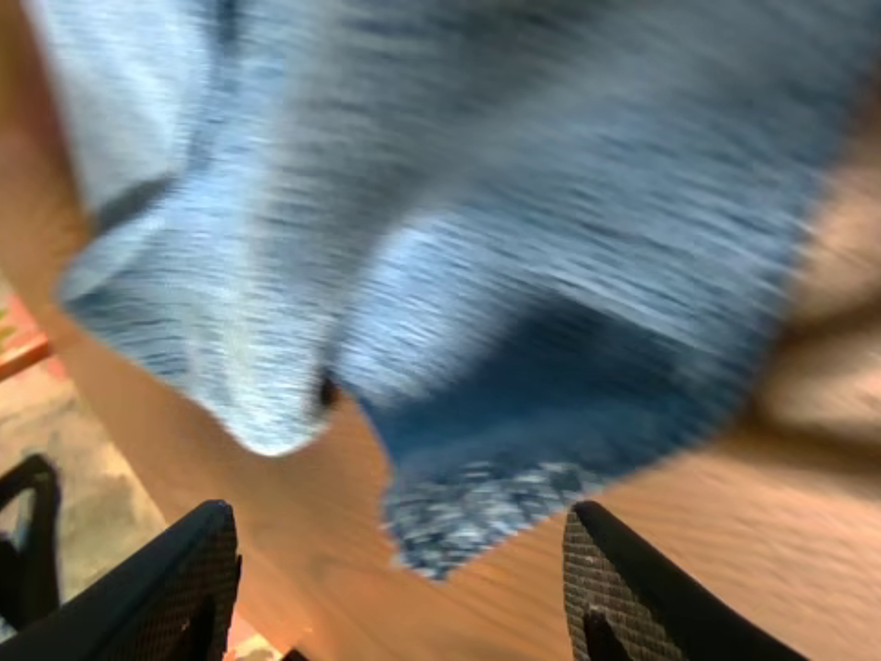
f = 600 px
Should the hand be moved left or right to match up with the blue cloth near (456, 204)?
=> right
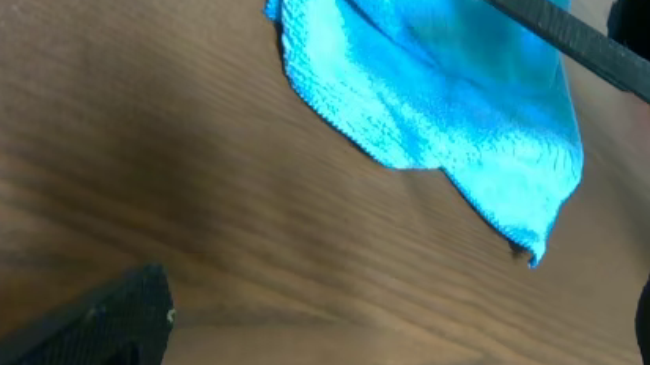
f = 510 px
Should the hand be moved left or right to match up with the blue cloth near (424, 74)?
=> right
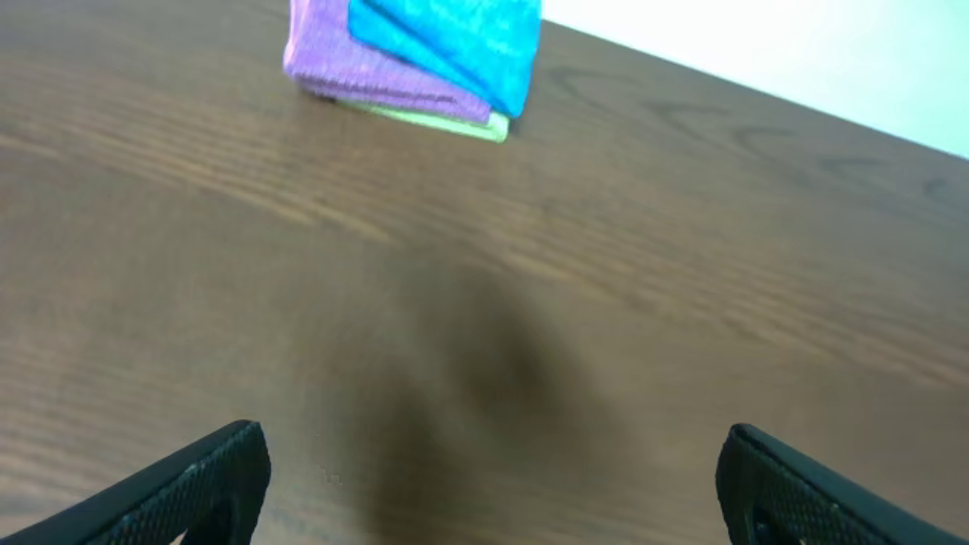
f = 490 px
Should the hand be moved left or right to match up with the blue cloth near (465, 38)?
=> left
